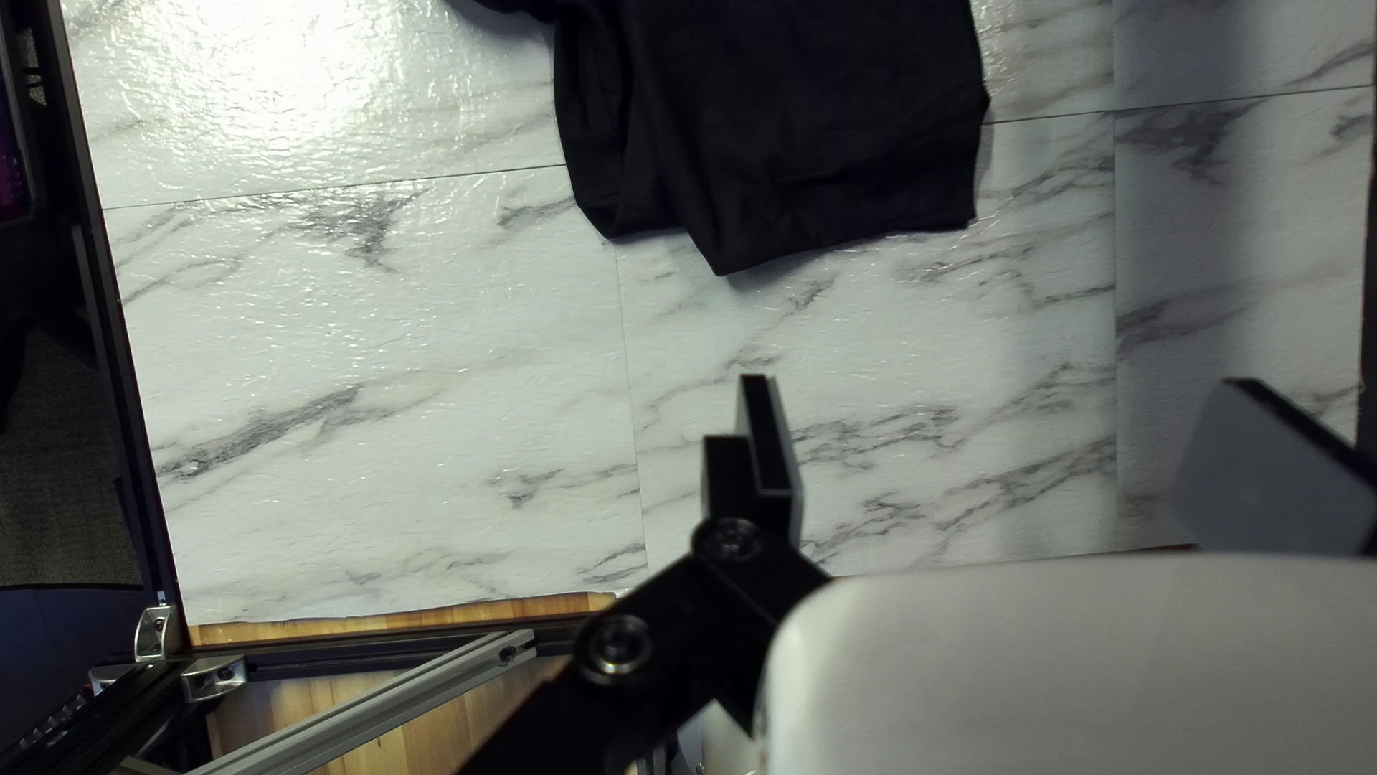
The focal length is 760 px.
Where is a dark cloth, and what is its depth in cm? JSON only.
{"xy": [772, 117], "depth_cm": 44.9}
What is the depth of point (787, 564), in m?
0.101
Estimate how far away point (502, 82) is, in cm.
44.7
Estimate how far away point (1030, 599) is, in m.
0.076
